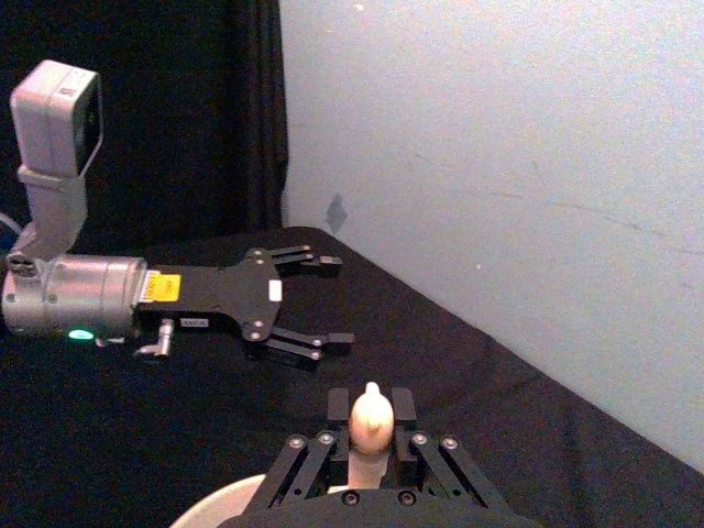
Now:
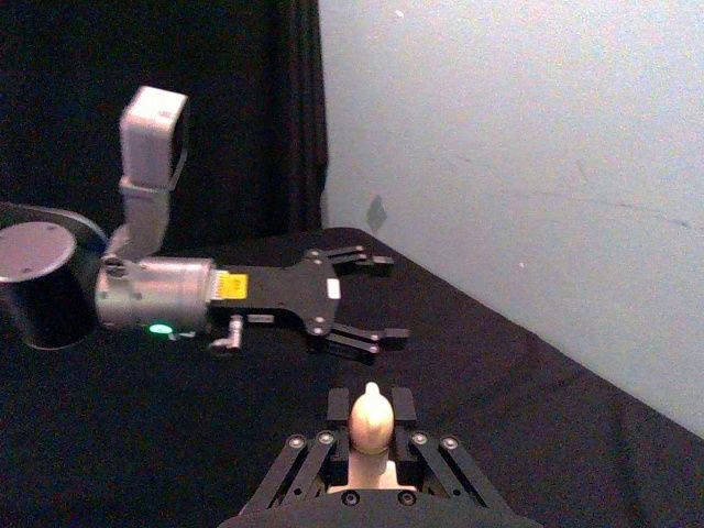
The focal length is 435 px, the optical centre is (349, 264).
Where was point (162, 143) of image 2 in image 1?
[64, 125]
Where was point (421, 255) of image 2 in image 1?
[381, 256]
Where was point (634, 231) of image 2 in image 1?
[588, 233]
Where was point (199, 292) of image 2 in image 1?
[124, 294]
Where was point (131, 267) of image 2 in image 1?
[42, 266]
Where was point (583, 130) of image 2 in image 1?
[539, 130]
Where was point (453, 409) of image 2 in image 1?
hidden
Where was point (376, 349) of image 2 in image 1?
[318, 355]
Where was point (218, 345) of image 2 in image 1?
[145, 353]
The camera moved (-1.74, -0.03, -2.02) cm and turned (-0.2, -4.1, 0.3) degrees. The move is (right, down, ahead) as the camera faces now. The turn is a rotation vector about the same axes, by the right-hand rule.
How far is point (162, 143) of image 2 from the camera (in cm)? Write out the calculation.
Same point in image 1: (64, 125)
Lens distortion: small
With the camera's turn undone = (64, 125) rotated by (0.2, 4.1, -0.3) degrees = (106, 131)
Parallax in x = 106 - 162 = -56 px
Pixels from centre = 106 - 349 = -243 px
Depth = (focal length * move right - pixels from centre * move ahead) / parallax = (435 * (-1.74) - (-243) * (-2.02)) / (-56) = (-756.9 - 490.86) / (-56) = -1247.76 / (-56) = 22.3 cm
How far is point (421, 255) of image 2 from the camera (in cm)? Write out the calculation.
Same point in image 1: (381, 256)
Lens distortion: small
With the camera's turn undone = (381, 256) rotated by (0.2, 4.1, -0.3) degrees = (412, 254)
Parallax in x = 412 - 421 = -9 px, too small to triangulate
Estimated depth ~ 69.9 cm
